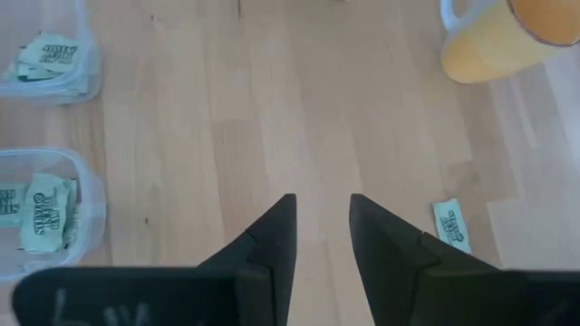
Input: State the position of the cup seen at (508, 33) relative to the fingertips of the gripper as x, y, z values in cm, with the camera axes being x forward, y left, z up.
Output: (14.8, -18.3, 13.4)
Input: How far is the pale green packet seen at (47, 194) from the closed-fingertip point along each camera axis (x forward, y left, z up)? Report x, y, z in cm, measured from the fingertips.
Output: (11.7, 20.0, -0.6)
